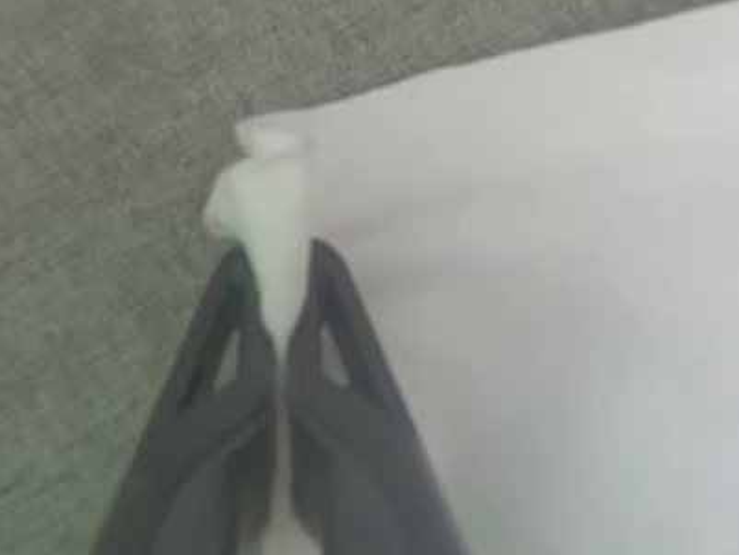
Would the spot at x=363, y=242 be more than 8 cm from the camera in this shot?
Options: No | Yes
-> Yes
How far from the camera would you say the spot at x=59, y=106 is?
Options: 7 cm | 4 cm | 11 cm
-> 11 cm
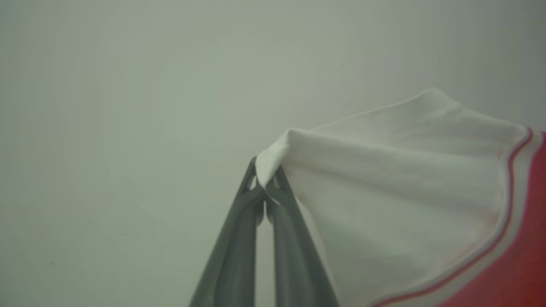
Would the spot at x=471, y=143 be more than 9 cm from the camera in this shot?
Options: No | Yes
-> Yes
How far from the camera would you say the spot at x=445, y=148 is?
Options: 16 cm | 28 cm
-> 16 cm
